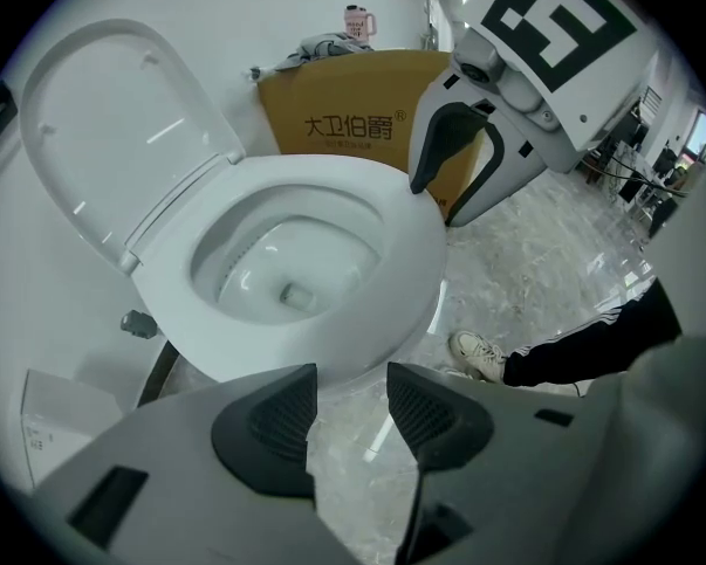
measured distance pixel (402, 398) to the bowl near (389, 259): 9.2 centimetres.
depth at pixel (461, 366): 48.4 centimetres.
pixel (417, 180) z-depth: 14.8 centimetres.
